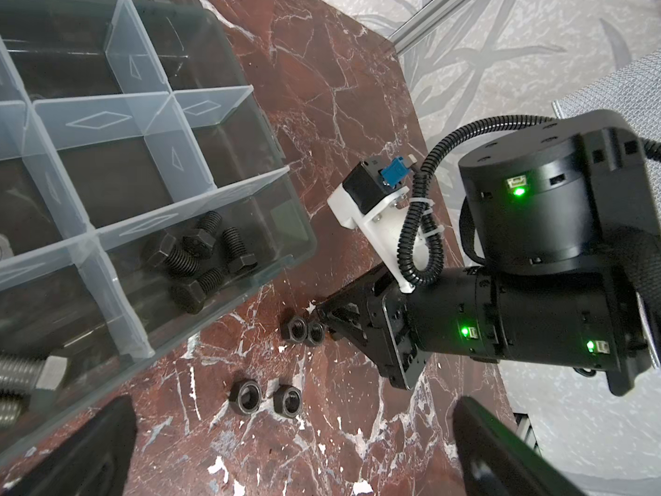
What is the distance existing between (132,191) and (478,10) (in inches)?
26.12

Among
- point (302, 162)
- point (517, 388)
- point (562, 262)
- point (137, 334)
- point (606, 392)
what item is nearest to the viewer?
point (137, 334)

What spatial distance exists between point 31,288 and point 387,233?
8.66 inches

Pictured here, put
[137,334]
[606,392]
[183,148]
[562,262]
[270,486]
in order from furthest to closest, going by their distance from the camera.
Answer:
[606,392] > [270,486] > [183,148] > [562,262] > [137,334]

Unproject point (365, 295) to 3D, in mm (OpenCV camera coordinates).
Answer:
(23, 31, 232)

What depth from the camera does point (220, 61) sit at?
24.3 centimetres

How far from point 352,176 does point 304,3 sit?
1.109ft

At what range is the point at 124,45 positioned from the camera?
0.19 m

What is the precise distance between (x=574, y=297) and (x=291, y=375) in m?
0.20

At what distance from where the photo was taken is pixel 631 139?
13.9 cm

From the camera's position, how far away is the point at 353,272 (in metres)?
0.36

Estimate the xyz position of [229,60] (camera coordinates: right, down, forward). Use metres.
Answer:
(-0.081, -0.140, 0.239)

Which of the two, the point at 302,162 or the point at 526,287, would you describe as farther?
the point at 302,162

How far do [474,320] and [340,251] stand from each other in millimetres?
175

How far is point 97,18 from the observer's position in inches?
7.14

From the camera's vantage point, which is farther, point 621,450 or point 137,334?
point 621,450

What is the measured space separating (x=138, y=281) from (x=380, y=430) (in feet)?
0.90

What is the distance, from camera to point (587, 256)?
16.3 centimetres

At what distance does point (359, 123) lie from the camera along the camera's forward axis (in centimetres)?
45.8

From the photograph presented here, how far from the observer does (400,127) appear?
0.55m

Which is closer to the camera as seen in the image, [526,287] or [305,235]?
[526,287]

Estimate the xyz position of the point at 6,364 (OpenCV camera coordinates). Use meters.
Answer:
(-0.149, 0.050, 0.131)

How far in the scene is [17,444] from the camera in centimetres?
11.1
